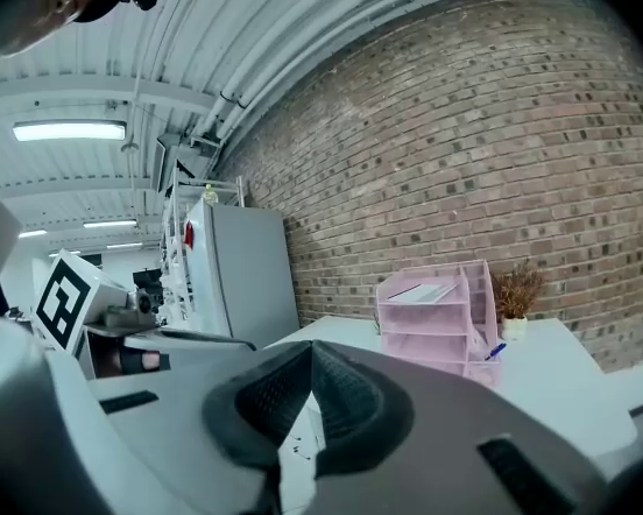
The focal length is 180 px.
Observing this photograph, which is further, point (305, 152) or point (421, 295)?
point (305, 152)

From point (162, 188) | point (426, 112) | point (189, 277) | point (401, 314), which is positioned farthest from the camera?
point (162, 188)

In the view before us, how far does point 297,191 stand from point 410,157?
28.20 inches

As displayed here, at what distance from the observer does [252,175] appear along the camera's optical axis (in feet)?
4.759

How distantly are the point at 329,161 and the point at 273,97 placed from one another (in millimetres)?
981

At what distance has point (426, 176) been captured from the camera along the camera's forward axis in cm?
66.2

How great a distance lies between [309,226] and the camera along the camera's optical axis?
1102 millimetres

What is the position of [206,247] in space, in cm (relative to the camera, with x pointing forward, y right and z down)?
(75.2, -55.2, -4.8)

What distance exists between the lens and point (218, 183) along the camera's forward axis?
1318 millimetres

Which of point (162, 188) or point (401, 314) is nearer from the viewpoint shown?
point (401, 314)

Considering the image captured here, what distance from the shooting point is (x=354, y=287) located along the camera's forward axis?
95.0cm

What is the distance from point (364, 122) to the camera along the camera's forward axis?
0.788 metres

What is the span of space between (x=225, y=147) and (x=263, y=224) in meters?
1.618

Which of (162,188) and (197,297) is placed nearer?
(197,297)

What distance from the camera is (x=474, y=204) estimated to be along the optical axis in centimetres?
56.2

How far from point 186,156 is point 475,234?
255.8cm

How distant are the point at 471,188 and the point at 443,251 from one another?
283 mm

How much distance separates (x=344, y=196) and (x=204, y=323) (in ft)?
3.756

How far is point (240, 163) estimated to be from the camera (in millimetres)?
1577

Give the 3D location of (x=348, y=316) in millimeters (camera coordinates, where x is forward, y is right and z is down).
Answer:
(995, 161, 344)

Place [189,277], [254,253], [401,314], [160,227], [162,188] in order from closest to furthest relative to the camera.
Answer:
[401,314], [254,253], [189,277], [162,188], [160,227]

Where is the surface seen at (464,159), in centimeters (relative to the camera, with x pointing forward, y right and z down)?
(55.4, 58.6, -40.1)

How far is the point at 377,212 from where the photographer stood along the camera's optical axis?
2.706 ft
